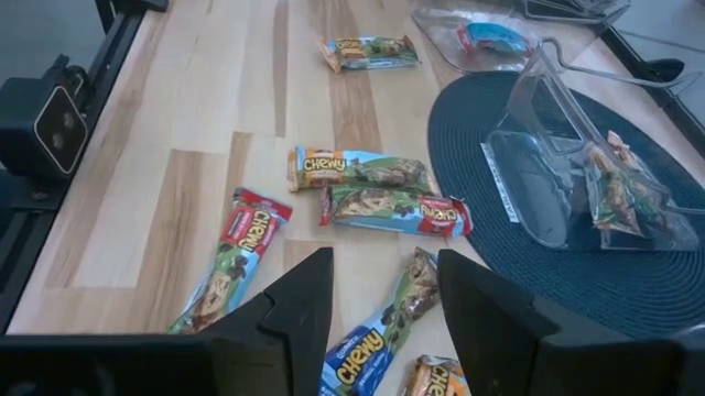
If I'm looking through this camera, how far away is the spot at [142, 156]? [mm] Digits only.
266
Which one is closer up, the spot at [416, 229] or the spot at [277, 32]?
spot at [416, 229]
Distance of the spot at [106, 167] from the lens? [mm] Digits only.
253
